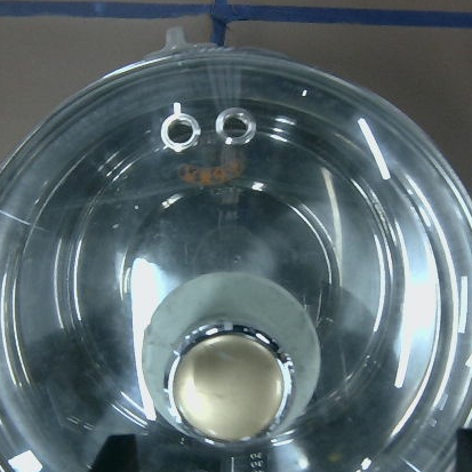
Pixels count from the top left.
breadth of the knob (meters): 0.037
